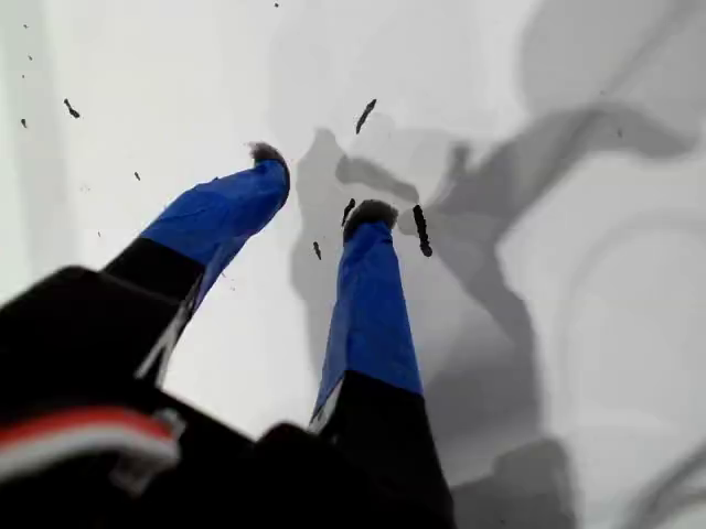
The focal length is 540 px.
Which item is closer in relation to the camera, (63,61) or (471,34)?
(471,34)

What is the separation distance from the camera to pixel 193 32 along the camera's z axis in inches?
7.77

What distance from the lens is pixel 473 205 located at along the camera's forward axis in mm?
163

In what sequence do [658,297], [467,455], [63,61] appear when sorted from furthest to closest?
[63,61], [467,455], [658,297]

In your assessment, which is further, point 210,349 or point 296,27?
point 210,349

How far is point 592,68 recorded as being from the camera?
0.138 metres

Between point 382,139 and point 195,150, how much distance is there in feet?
0.261

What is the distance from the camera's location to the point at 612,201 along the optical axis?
0.475 ft

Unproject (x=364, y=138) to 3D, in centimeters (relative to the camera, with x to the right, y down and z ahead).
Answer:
(0.5, -4.1, 17.5)

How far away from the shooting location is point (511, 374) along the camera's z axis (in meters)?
0.173

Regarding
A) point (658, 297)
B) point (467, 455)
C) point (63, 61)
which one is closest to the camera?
point (658, 297)

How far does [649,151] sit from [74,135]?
223 mm

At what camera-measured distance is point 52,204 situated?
0.851ft

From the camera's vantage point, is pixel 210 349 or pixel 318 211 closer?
pixel 318 211

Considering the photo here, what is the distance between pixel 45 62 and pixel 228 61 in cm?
10.2

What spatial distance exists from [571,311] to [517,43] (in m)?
0.076

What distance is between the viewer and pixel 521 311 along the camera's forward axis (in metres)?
0.166

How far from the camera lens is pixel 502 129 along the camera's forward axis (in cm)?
15.3

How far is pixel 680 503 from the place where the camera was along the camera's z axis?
159 millimetres

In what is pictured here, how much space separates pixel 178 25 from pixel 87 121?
65 millimetres

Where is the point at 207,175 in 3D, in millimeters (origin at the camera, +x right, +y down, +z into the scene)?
(-55, -34, 210)

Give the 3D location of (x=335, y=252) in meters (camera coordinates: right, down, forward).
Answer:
(-0.005, -0.004, 0.192)

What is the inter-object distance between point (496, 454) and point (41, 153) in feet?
0.772
